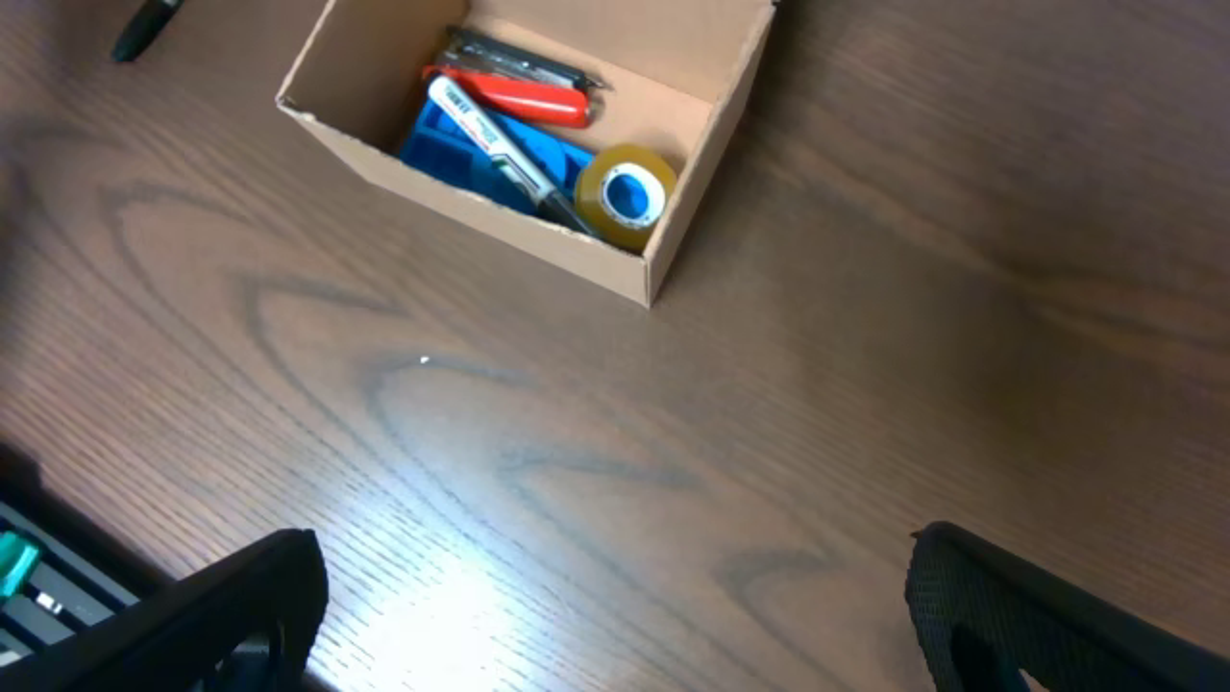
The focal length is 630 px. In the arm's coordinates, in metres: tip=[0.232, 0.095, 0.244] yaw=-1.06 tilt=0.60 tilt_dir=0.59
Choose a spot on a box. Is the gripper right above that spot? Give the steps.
Box: at (667, 49)
Where the gripper would land: (637, 484)
Gap right in the picture ~ 0.019 m
Gap up in the picture ~ 0.236 m
Picture right, in the arm's axes = (cos(yaw), sin(yaw)) = (cos(-1.06), sin(-1.06)) = (0.489, -0.872)
Picture up, in the arm's axes = (-sin(yaw), cos(yaw)) = (0.872, 0.489)
Move = gap right * picture right + gap up * picture up = 0.019 * (0.489, -0.872) + 0.236 * (0.872, 0.489) = (0.215, 0.099) m
Target = tip + move = (0.232, 0.095) + (0.215, 0.099) = (0.447, 0.194) m
Length of the move = sqrt(0.215**2 + 0.099**2) = 0.237 m
Lined up (within 0.02 m)? 0.237 >= 0.02, so no
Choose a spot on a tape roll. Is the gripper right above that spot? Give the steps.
Tape roll: at (625, 183)
Where the gripper would land: (637, 484)
Gap right in the picture ~ -0.005 m
Gap up in the picture ~ 0.160 m
Picture right, in the arm's axes = (cos(yaw), sin(yaw)) = (cos(-1.06), sin(-1.06)) = (0.489, -0.872)
Picture up, in the arm's axes = (-sin(yaw), cos(yaw)) = (0.872, 0.489)
Move = gap right * picture right + gap up * picture up = -0.005 * (0.489, -0.872) + 0.160 * (0.872, 0.489) = (0.137, 0.083) m
Target = tip + move = (0.232, 0.095) + (0.137, 0.083) = (0.369, 0.178) m
Length of the move = sqrt(0.137**2 + 0.083**2) = 0.160 m
Lined up (within 0.02 m)? 0.160 >= 0.02, so no
